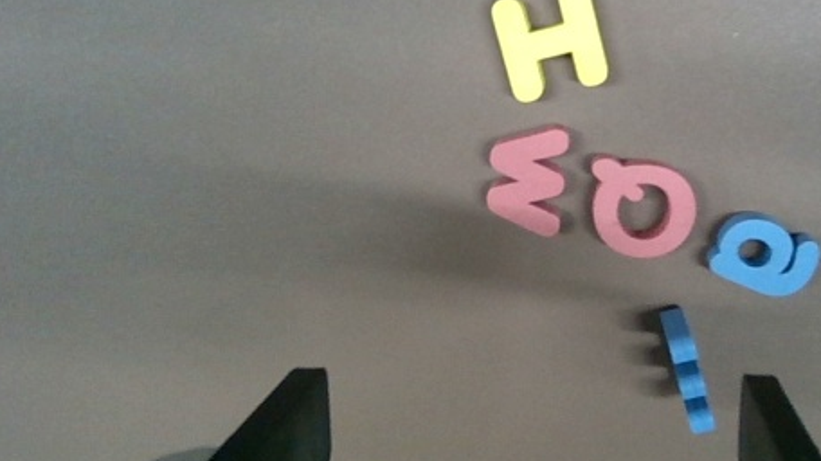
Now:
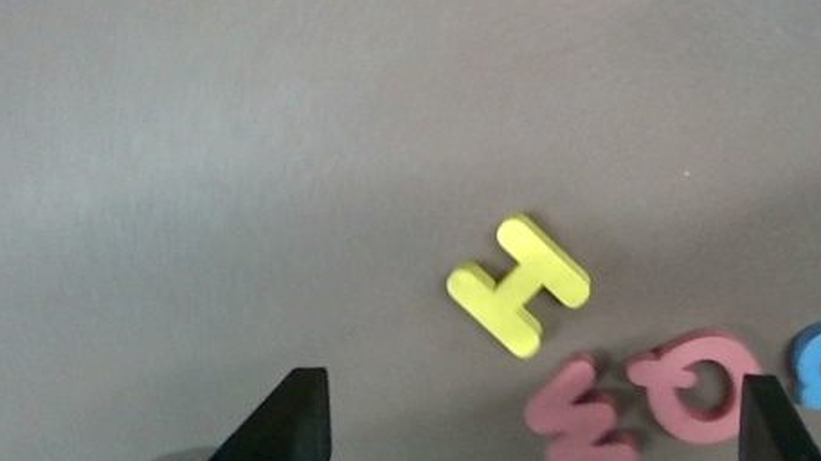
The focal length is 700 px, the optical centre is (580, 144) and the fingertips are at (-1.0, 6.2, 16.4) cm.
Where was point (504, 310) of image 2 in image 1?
[527, 55]
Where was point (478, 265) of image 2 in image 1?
[525, 6]
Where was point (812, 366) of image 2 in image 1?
[734, 240]
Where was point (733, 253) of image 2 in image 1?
[729, 119]
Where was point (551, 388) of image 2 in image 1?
[526, 141]
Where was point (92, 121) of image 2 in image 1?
out of view
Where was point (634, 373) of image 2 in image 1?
[597, 166]
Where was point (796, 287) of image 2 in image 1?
[758, 175]
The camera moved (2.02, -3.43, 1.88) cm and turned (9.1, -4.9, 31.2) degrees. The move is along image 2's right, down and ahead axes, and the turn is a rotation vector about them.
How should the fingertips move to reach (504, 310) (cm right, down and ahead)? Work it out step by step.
Same point in image 1: (527, 55)
Lens distortion: small
Without the rotation = (527, 55) rotated by (-9.1, 4.9, -31.2) degrees = (576, 186)
Disparity in y = 186 - 310 = -124 px
Pixels from centre = 186 - 144 = 42 px
Depth = (focal length * move down - pixels from centre * move ahead) / disparity = (700 * (-3.43) - 42 * 1.88) / (-124) = (-2401 - 78.96) / (-124) = -2479.96 / (-124) = 20.0 cm
Right of the camera = (x - centre x) * depth / focal length = (504 - 580) * 20.0 / 700 = -2.2 cm
Down from the camera = (y - centre y) * depth / focal length = (310 - 144) * 20.0 / 700 = 4.7 cm
Offset = (right, down, depth) - fingertips = (-2.2, 4.7, 20.0) - (-1.0, 6.2, 16.4) = (-1.2, -1.5, 3.6) cm
If I closed now, would that point be between the fingertips? no
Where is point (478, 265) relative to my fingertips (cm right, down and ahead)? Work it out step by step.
Same point in image 1: (525, 6)
Lens distortion: small
Without the rotation = (525, 6) rotated by (-9.1, 4.9, -31.2) degrees = (550, 146)
Disparity in y = 146 - 265 = -119 px
Pixels from centre = 146 - 144 = 2 px
Depth = (focal length * move down - pixels from centre * move ahead) / disparity = (700 * (-3.43) - 2 * 1.88) / (-119) = (-2401 - 3.76) / (-119) = -2404.76 / (-119) = 20.2 cm
Right of the camera = (x - centre x) * depth / focal length = (478 - 580) * 20.2 / 700 = -2.9 cm
Down from the camera = (y - centre y) * depth / focal length = (265 - 144) * 20.2 / 700 = 3.5 cm
Offset = (right, down, depth) - fingertips = (-2.9, 3.5, 20.2) - (-1.0, 6.2, 16.4) = (-1.9, -2.7, 3.8) cm
If I closed now, would that point be between the fingertips? no
